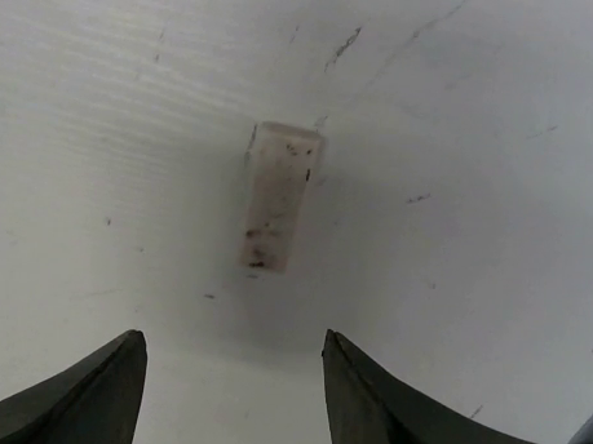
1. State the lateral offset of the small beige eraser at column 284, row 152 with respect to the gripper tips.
1.7 cm right.
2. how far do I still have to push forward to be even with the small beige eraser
~7.0 cm.
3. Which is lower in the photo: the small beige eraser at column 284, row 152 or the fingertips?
The fingertips.
